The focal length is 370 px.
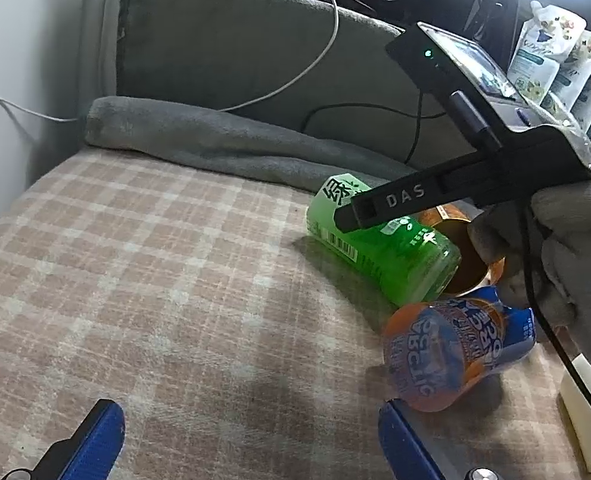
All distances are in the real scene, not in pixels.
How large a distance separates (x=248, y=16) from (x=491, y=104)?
0.279m

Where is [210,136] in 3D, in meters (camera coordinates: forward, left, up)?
(0.348, 0.081, 0.105)

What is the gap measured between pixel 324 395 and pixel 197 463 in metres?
0.083

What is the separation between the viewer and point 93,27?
0.324 meters

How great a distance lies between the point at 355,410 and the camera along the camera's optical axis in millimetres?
192

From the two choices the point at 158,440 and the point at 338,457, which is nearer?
the point at 158,440

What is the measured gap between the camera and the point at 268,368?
0.645ft

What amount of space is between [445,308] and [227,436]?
13.8 centimetres

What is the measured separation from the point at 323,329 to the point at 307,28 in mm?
291

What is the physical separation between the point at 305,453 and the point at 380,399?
64 mm

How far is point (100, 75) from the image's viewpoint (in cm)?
35.5

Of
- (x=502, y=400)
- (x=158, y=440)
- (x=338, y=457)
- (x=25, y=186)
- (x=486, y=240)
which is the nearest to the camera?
(x=158, y=440)

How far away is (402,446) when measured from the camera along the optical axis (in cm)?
8.9

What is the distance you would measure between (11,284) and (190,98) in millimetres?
278

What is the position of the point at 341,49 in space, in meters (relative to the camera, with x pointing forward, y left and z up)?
(0.341, -0.051, 0.197)

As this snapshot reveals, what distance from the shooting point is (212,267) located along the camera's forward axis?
24.9cm

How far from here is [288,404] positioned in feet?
0.595

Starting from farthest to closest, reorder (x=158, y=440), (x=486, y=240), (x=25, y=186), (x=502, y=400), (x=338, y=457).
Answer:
(x=25, y=186), (x=502, y=400), (x=486, y=240), (x=338, y=457), (x=158, y=440)

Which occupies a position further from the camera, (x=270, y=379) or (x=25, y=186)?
(x=25, y=186)

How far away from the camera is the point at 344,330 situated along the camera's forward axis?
0.790 feet

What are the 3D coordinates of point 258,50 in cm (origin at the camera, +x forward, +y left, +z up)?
(34.8, 3.2, 20.0)

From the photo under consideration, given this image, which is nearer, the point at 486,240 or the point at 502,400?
the point at 486,240

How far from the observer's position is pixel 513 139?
0.458 feet
